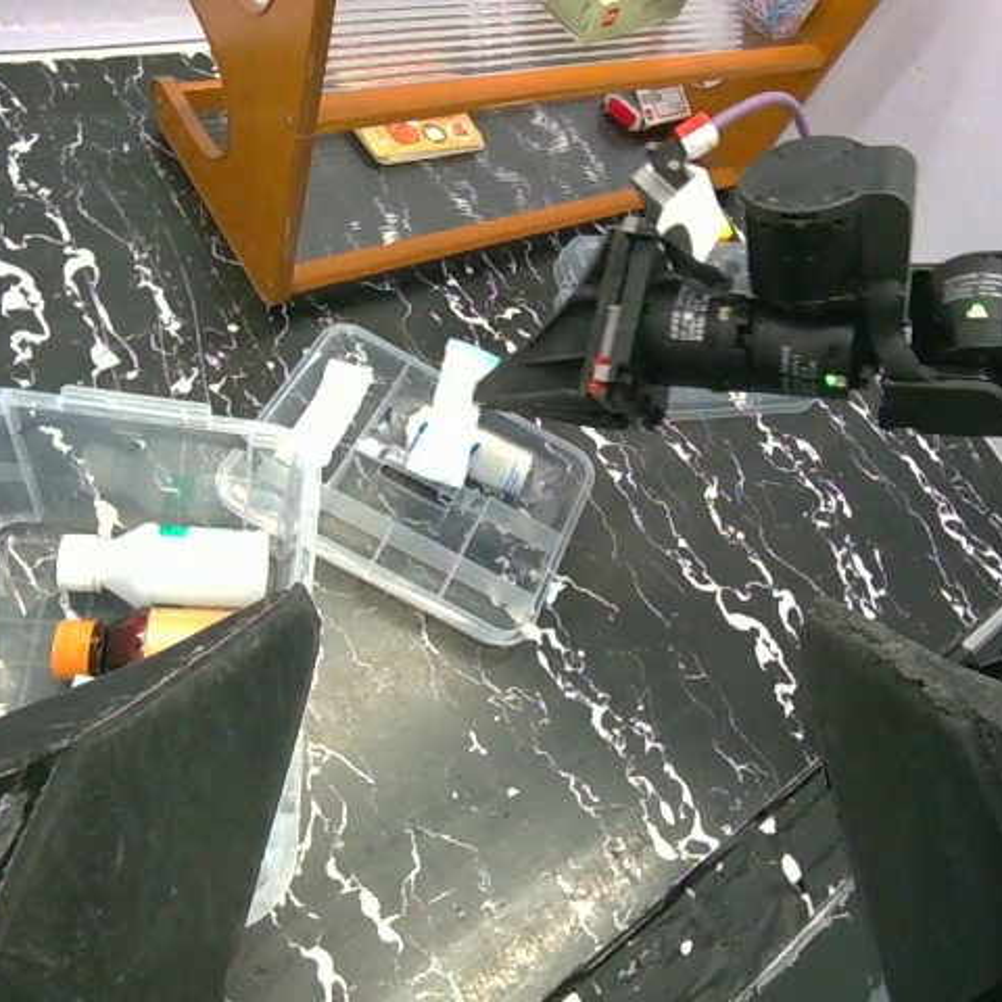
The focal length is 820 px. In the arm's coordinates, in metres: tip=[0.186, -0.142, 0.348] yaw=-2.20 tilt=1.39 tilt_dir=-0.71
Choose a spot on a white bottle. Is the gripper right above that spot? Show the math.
White bottle: at (153, 564)
Spot straight below the gripper: (303, 834)
Offset right in the picture ≈ -0.098 m
Offset up in the picture ≈ 0.117 m
Picture right, in the arm's axes = (cos(yaw), sin(yaw)) = (cos(-2.20), sin(-2.20)) = (-0.589, -0.808)
Picture up, in the arm's axes = (-sin(yaw), cos(yaw)) = (0.808, -0.589)
Move = offset right × picture right + offset up × picture up = -0.098 × (-0.589, -0.808) + 0.117 × (0.808, -0.589) = (0.152, 0.010) m
Target = tip + move = (0.186, -0.142) + (0.152, 0.010) = (0.338, -0.132) m
Length of the move = √(0.152² + 0.010²) = 0.152 m
Lined up (within 0.02 m)? 0.152 ≥ 0.02, so no
